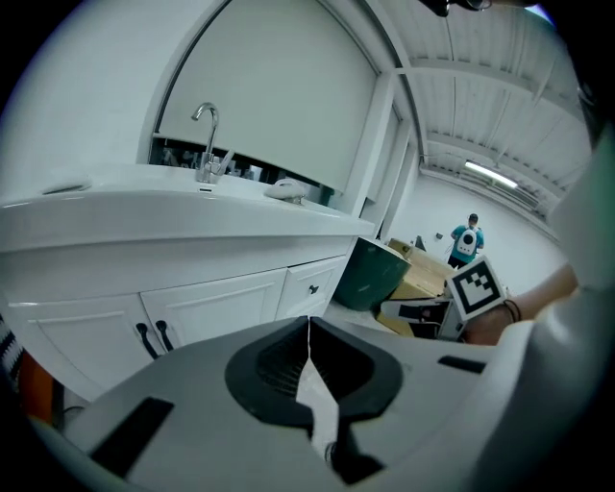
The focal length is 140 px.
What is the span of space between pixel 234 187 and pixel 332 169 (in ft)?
3.39

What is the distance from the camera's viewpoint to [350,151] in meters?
1.31

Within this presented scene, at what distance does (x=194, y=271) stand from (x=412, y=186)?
467.5 cm

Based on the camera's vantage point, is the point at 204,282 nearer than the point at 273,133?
Yes

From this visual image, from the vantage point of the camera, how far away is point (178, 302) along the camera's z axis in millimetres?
185

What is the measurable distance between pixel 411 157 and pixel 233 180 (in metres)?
3.58

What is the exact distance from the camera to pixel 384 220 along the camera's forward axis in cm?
292.0

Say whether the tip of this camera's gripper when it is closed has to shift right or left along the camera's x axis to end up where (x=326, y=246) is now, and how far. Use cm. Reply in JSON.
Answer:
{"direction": "right", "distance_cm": 4.7}

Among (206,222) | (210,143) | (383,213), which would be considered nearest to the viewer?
(206,222)

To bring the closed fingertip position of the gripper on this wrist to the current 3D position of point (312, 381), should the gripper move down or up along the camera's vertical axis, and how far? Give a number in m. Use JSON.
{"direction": "down", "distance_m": 0.662}

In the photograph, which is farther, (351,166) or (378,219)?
(378,219)

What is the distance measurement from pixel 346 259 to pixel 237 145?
0.83m

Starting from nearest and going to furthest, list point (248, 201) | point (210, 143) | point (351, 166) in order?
point (248, 201), point (210, 143), point (351, 166)

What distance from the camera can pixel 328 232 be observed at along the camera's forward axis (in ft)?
1.09

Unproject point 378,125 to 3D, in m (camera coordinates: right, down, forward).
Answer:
(0.759, -1.300, 1.204)

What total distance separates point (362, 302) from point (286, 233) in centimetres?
115.8

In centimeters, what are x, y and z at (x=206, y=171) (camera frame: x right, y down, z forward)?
(-36.4, -26.8, 42.5)

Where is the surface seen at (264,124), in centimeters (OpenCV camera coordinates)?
(-25.4, -72.4, 69.6)

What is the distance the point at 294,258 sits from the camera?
1.142 ft

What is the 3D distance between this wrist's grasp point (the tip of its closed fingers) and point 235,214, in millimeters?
145

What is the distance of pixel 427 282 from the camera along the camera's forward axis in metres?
1.06

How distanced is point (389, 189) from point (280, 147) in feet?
6.55

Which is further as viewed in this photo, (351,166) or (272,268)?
(351,166)

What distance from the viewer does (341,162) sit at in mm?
1302

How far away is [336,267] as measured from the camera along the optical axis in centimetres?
55.5

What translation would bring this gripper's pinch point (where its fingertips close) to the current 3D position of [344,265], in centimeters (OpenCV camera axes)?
(15.0, 3.1, 49.6)

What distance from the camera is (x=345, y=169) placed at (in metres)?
1.38
